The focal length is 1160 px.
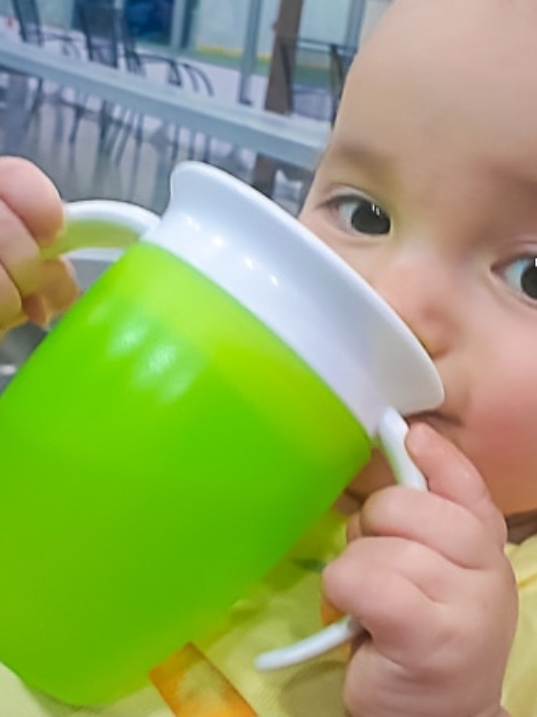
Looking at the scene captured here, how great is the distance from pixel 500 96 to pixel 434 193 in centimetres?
6

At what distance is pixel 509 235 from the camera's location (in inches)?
24.7

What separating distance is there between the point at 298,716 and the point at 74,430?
0.26 meters

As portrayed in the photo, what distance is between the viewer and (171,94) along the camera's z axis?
3385 mm

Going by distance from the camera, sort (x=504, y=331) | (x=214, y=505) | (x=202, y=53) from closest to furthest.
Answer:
(x=214, y=505) < (x=504, y=331) < (x=202, y=53)

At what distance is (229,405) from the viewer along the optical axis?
508mm

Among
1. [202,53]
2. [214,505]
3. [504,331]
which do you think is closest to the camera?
[214,505]

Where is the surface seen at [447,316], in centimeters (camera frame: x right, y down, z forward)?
(9, -2, 62)

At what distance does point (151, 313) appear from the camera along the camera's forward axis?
0.52 m

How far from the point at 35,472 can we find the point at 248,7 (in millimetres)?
6009

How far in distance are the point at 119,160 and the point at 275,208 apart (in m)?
4.99

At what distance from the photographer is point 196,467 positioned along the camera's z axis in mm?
511

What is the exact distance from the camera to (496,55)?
644 millimetres

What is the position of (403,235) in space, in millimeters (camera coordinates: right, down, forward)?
(74, -67, 643)

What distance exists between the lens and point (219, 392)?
51 cm

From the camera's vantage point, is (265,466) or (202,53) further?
(202,53)

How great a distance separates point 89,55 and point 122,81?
17.4 feet

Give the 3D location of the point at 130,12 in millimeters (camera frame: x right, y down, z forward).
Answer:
(-929, -2319, 7889)

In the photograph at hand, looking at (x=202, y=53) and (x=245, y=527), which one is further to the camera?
(x=202, y=53)

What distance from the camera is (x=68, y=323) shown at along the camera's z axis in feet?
1.82

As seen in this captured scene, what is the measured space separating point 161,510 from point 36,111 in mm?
6841

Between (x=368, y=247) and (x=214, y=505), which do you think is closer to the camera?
(x=214, y=505)

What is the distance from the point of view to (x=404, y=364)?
1.74 ft
